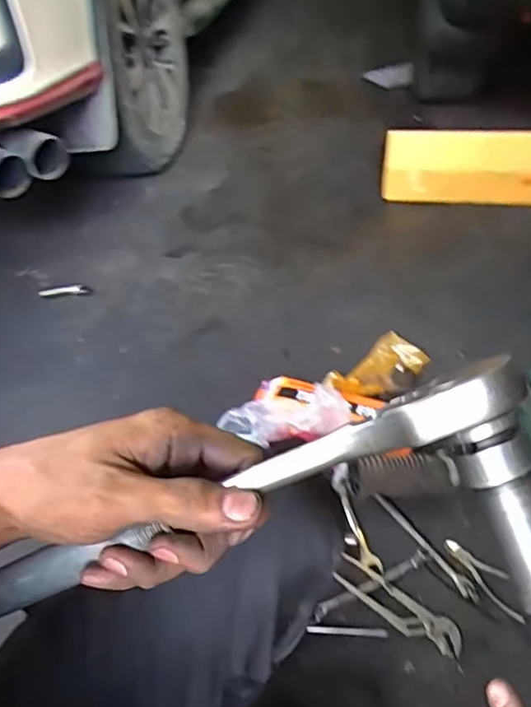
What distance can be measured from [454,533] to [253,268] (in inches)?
34.64

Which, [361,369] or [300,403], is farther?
[361,369]

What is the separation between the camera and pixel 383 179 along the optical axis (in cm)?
177.9

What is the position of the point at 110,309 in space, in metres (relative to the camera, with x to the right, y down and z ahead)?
(-0.406, -0.114, 1.503)

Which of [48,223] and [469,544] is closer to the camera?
[469,544]

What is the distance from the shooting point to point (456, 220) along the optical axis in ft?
5.771

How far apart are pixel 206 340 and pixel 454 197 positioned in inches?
36.33

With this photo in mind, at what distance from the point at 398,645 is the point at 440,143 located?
4.501ft

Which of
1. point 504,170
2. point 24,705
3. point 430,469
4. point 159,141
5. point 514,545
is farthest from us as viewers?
point 159,141

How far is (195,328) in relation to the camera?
55.50 inches

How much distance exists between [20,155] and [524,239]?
1.329 meters

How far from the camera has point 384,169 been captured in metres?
1.707

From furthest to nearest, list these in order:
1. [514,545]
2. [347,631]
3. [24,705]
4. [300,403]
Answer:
[300,403] → [347,631] → [24,705] → [514,545]

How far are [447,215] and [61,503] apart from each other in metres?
1.731

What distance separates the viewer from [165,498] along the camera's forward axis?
0.801ft

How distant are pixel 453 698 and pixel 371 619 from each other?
14.9 centimetres

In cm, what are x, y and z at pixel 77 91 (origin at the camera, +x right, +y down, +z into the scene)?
(-45.1, -62.7, 141.9)

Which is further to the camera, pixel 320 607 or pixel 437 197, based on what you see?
pixel 437 197

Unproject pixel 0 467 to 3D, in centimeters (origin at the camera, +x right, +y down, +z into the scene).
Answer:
(-12.9, 5.6, 27.3)

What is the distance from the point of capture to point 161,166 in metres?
1.906

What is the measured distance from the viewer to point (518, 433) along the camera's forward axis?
0.214m

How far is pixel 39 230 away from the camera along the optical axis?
5.690 ft

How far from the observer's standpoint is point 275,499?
376 millimetres
